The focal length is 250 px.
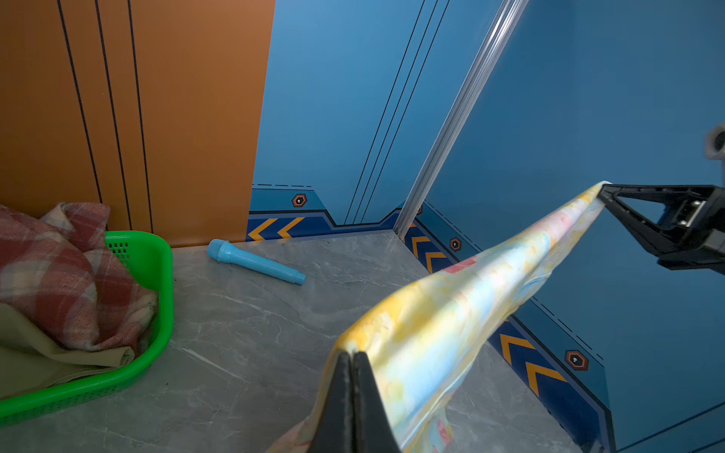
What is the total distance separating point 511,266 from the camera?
16.6 cm

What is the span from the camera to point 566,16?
593mm

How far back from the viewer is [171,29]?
0.403 metres

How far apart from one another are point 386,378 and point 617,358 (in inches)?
29.57

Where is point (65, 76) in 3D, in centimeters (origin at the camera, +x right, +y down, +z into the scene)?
(-42.9, -20.2, 37.6)

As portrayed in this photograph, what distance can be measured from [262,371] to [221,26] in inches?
22.29

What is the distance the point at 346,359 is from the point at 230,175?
0.591 meters

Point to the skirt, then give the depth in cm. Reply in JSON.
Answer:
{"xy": [463, 314], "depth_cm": 12.9}

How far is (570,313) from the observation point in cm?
61.1

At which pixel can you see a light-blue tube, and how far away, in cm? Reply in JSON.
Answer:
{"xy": [255, 261], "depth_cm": 60.4}

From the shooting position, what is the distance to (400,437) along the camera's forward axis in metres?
0.098

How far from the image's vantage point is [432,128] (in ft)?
2.704

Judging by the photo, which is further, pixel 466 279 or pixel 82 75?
pixel 82 75

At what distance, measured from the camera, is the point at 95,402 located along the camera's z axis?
35.6 cm

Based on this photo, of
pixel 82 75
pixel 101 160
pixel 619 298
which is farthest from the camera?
pixel 619 298

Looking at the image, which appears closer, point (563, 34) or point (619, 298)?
point (619, 298)

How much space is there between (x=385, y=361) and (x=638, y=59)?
77.2 cm

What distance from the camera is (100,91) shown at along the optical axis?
1.324 feet

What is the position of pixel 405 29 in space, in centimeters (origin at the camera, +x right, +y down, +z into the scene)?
(12.1, -41.9, 58.9)
